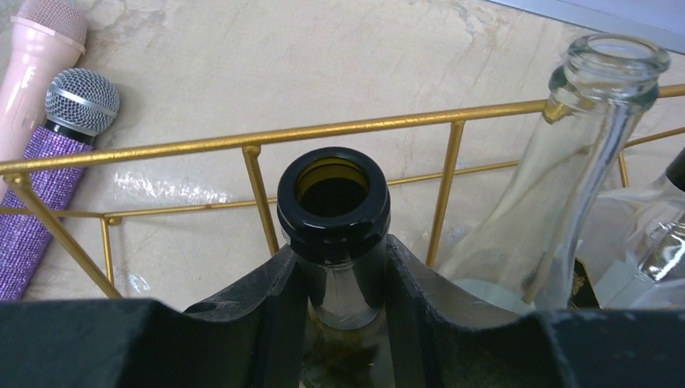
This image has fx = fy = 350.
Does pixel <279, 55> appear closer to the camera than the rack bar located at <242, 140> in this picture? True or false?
False

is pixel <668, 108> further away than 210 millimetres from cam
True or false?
True

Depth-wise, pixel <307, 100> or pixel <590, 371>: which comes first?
pixel <590, 371>

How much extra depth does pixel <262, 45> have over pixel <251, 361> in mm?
By about 280 millimetres.

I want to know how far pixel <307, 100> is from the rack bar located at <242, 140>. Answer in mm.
Best guess: 227 millimetres.

